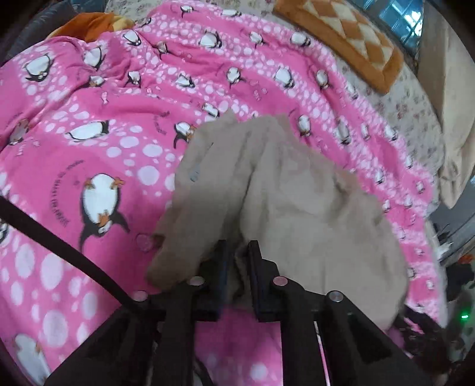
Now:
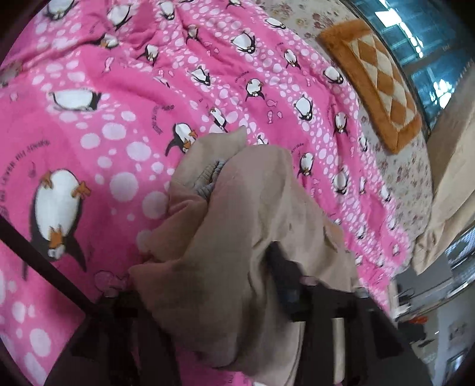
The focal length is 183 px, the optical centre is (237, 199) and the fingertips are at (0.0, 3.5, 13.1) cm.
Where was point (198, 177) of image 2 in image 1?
[204, 156]
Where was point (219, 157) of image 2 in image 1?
[213, 138]
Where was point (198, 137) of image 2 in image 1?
[197, 128]
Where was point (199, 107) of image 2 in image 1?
[192, 106]
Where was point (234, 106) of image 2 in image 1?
[222, 96]
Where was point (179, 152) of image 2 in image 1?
[184, 143]
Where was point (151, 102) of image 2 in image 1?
[150, 115]
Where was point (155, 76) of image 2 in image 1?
[146, 94]
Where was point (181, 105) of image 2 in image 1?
[175, 109]
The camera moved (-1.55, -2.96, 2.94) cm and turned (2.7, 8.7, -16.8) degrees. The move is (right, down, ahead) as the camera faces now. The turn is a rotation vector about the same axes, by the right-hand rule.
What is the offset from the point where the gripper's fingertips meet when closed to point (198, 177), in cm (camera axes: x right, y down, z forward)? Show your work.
In image 1: (204, 156)
Lens distortion: too large to triangulate
Estimated depth ≈ 14.7 cm
Right of the camera = (x - centre x) × depth / focal length = (198 - 237) × 14.7 / 183 = -3.1 cm
Down from the camera = (y - centre y) × depth / focal length = (177 - 199) × 14.7 / 183 = -1.8 cm
From the fingertips = (right, down, depth) - fingertips = (-3.1, -1.8, 14.7) - (0.0, 3.5, 13.1) = (-3.1, -5.3, 1.6) cm
Is that point where the fingertips would close? no
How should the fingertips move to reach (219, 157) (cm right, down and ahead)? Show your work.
In image 1: (213, 138)
Lens distortion: too large to triangulate
Estimated depth ≈ 16.4 cm
Right of the camera ≈ -1.7 cm
Down from the camera ≈ -3.9 cm
From the fingertips = (right, down, depth) - fingertips = (-1.7, -3.9, 16.4) - (0.0, 3.5, 13.1) = (-1.7, -7.4, 3.3) cm
Is that point where the fingertips would close? no
